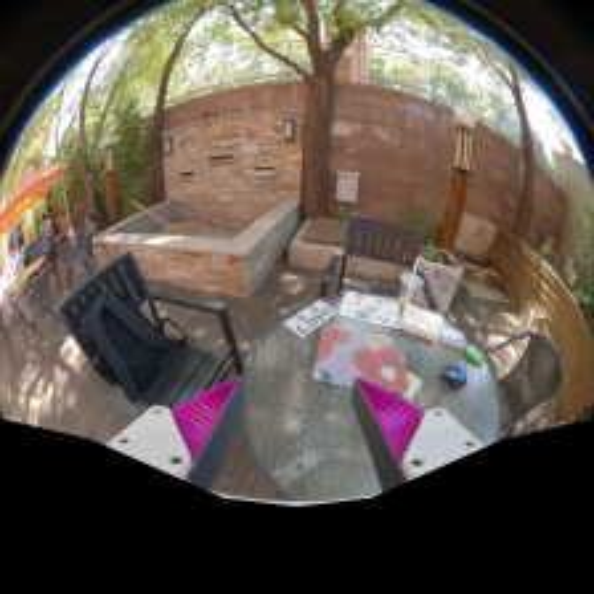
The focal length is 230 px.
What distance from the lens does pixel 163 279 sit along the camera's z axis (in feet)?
7.006

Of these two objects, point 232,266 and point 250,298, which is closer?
point 232,266

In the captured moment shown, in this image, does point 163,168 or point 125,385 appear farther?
point 163,168

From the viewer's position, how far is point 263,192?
3225 millimetres

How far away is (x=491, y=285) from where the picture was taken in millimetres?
2501

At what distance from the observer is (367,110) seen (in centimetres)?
234.9

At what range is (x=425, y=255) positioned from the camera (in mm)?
1816

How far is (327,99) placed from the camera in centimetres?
223.5

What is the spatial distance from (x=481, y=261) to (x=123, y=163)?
20.277 feet

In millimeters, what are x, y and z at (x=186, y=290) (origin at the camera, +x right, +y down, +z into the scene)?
(-1069, -58, 2076)

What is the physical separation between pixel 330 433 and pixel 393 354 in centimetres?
30.8

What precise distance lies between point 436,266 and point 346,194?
6.154 ft

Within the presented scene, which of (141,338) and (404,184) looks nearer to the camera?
(141,338)

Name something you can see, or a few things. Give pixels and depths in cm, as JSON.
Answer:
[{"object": "table", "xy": [279, 425], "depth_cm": 44.9}]

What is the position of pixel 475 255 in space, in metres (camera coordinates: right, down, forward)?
(2.900, -0.655, 2.880)

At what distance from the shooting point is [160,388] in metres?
0.791

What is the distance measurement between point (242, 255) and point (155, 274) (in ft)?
3.751

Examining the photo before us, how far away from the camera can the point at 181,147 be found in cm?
290.8
